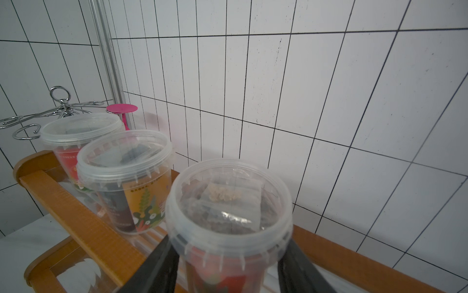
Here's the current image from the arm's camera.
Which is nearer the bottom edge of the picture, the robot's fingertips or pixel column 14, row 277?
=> Pixel column 14, row 277
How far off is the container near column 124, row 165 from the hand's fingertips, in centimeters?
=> Approx. 8.4 centimeters
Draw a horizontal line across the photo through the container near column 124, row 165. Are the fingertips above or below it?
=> Below
